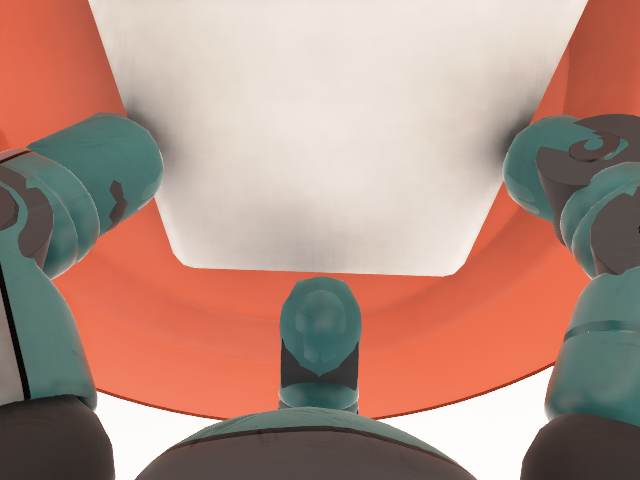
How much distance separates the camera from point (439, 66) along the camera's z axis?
9.4 centimetres

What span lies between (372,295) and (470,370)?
2.35 inches

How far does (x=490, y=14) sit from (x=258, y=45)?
4.6 cm

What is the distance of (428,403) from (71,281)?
17.3 centimetres

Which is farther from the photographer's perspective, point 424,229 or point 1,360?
point 424,229

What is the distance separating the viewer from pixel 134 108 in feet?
0.342

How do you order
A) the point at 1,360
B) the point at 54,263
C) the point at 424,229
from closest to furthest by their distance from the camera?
1. the point at 1,360
2. the point at 54,263
3. the point at 424,229

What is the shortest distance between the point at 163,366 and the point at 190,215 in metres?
0.110

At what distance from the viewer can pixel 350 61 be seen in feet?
0.308

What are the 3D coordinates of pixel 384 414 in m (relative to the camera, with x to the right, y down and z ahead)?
(0.033, 0.090, 0.232)

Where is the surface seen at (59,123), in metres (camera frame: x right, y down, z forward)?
(-0.085, -0.038, 0.148)

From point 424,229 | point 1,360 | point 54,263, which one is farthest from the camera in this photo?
point 424,229

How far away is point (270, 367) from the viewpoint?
0.213 metres

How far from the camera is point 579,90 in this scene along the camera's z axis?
13.6 cm

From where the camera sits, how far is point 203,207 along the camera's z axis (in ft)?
0.419

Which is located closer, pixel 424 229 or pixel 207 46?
pixel 207 46

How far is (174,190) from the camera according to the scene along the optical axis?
123mm

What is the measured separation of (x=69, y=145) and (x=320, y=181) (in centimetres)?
5.8

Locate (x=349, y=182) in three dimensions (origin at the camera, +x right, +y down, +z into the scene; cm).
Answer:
(0.8, -1.5, 12.0)

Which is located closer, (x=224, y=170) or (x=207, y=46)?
(x=207, y=46)

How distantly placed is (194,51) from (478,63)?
0.059 metres

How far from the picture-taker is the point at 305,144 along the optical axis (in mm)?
110

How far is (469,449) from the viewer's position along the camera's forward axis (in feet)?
0.992
